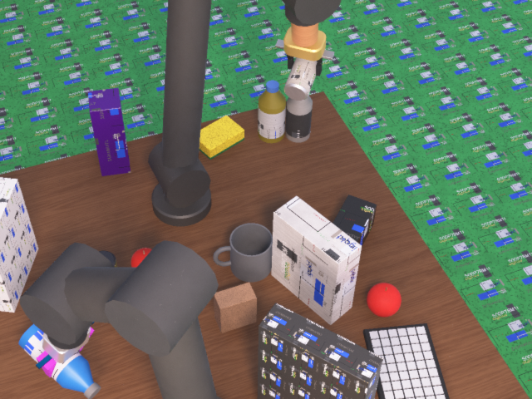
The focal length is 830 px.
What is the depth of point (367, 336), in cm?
164.6
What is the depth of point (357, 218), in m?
1.777
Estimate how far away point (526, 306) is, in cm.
276.4
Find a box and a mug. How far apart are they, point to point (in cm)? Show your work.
Box: pixel (109, 131), depth ≈ 184.3 cm
Mug: pixel (248, 244), depth ≈ 178.8 cm
Offset across the image ≈ 39.7 cm
Depth offset = 184.3 - 178.8 = 5.5 cm
Distance = √(offset across the image² + depth offset²) = √(39.7² + 5.5²) = 40.1 cm
